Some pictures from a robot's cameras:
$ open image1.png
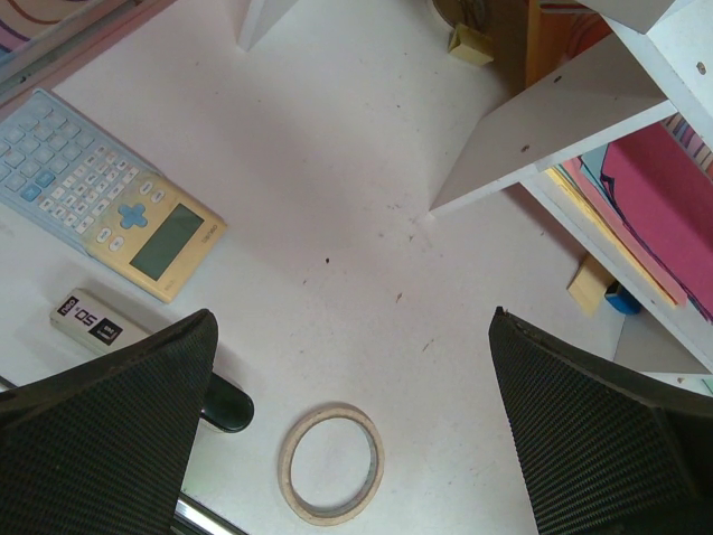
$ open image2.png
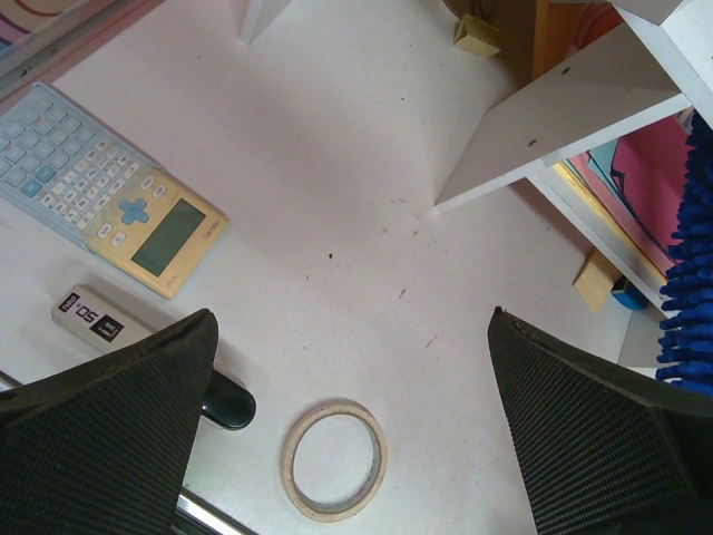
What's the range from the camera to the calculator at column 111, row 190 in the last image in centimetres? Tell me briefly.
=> Estimated at 31.4 centimetres.
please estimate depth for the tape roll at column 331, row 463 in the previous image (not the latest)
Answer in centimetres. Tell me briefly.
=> Roughly 37.0 centimetres.
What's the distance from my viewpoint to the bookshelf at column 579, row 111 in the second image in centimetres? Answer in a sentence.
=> I'd estimate 33.2 centimetres.
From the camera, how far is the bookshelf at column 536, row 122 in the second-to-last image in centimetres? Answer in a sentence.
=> I'd estimate 38.6 centimetres.
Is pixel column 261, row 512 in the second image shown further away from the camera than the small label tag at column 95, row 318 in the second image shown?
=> Yes
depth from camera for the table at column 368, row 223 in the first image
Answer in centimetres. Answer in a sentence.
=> It's 42.9 centimetres away.
